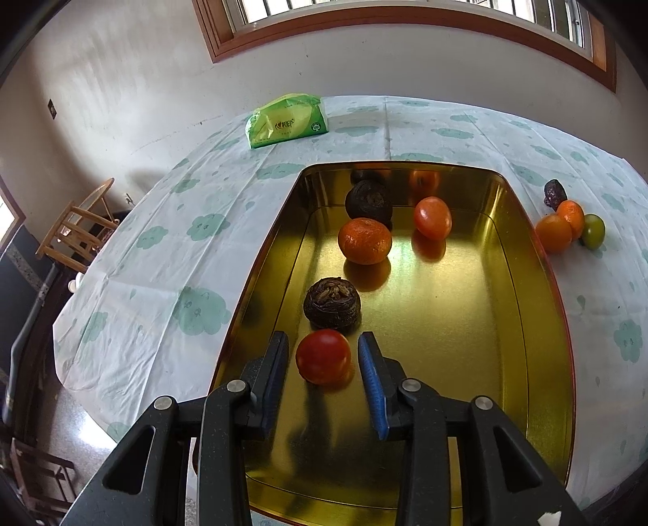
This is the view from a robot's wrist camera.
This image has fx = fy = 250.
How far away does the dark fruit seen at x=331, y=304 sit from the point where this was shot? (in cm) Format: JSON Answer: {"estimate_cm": 14.8}
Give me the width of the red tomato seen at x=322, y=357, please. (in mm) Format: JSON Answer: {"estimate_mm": 29}
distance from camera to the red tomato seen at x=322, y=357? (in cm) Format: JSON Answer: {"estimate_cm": 12.1}
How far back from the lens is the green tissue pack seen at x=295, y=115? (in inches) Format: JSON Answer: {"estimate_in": 13.4}
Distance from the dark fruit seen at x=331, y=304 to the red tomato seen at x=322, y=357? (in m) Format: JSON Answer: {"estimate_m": 0.036}
